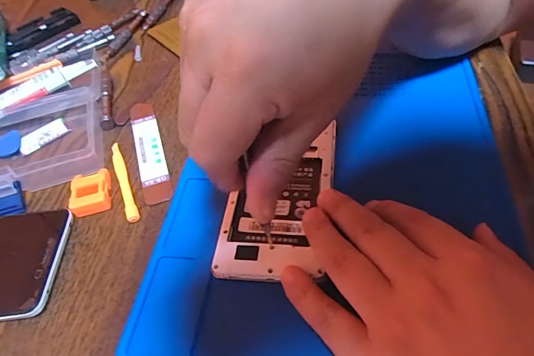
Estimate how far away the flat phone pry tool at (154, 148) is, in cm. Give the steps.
Edge pixels: (140, 103), (160, 203)
Physical span across the line of sight ≈ 8.3 cm
Apparent span = sqrt((160 - 140)^2 + (203 - 103)^2) = 102 px
Focal length ≈ 390 px
Depth = focal length * physical span / apparent span = 390 * 8.3 / 102 = 31.7 cm
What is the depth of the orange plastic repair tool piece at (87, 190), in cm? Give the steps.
Edge pixels: (106, 168), (75, 217)
Physical span across the line of sight ≈ 4.2 cm
Apparent span = sqrt((106 - 75)^2 + (217 - 168)^2) = 58 px
Depth = focal length * physical span / apparent span = 390 * 4.2 / 58 = 28.2 cm
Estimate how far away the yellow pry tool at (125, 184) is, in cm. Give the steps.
Edge pixels: (112, 144), (135, 223)
Physical span across the line of sight ≈ 6.2 cm
Apparent span = sqrt((135 - 112)^2 + (223 - 144)^2) = 82 px
Depth = focal length * physical span / apparent span = 390 * 6.2 / 82 = 29.5 cm
